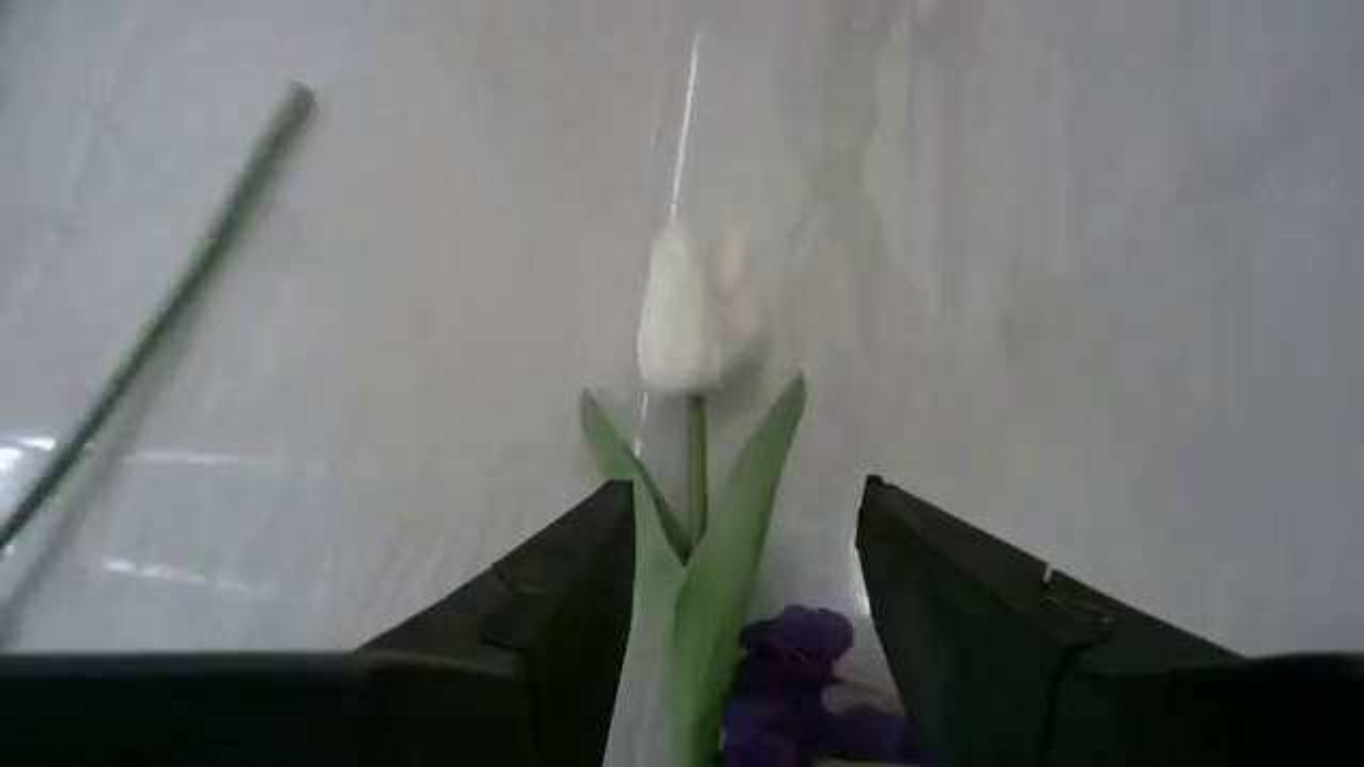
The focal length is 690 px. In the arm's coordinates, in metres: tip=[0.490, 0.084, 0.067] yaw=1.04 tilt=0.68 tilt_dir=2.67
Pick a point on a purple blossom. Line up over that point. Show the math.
Purple blossom: at (789, 648)
Where the gripper would land: (743, 553)
Gap right in the picture ≈ 0.010 m
Gap up in the picture ≈ -0.022 m
Picture right, in the arm's axes = (cos(yaw), sin(yaw)) = (cos(1.04), sin(1.04)) = (0.506, 0.862)
Picture up, in the arm's axes = (-sin(yaw), cos(yaw)) = (-0.862, 0.506)
Move = gap right × picture right + gap up × picture up = 0.010 × (0.506, 0.862) + (-0.022) × (-0.862, 0.506) = (0.024, -0.003) m
Target = tip + move = (0.490, 0.084) + (0.024, -0.003) = (0.514, 0.081) m
Length of the move = √(0.024² + (-0.003)²) = 0.024 m
Lined up before the move (within 0.02 m)? 0.024 ≥ 0.02, so no
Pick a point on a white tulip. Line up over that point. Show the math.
White tulip: at (687, 309)
Where the gripper would land: (743, 553)
Gap right in the picture ≈ -0.014 m
Gap up in the picture ≈ 0.065 m
Picture right, in the arm's axes = (cos(yaw), sin(yaw)) = (cos(1.04), sin(1.04)) = (0.506, 0.862)
Picture up, in the arm's axes = (-sin(yaw), cos(yaw)) = (-0.862, 0.506)
Move = gap right × picture right + gap up × picture up = -0.014 × (0.506, 0.862) + 0.065 × (-0.862, 0.506) = (-0.063, 0.021) m
Target = tip + move = (0.490, 0.084) + (-0.063, 0.021) = (0.427, 0.105) m
Length of the move = √((-0.063)² + 0.021²) = 0.066 m
Lined up before the move (within 0.02 m)? 0.066 ≥ 0.02, so no
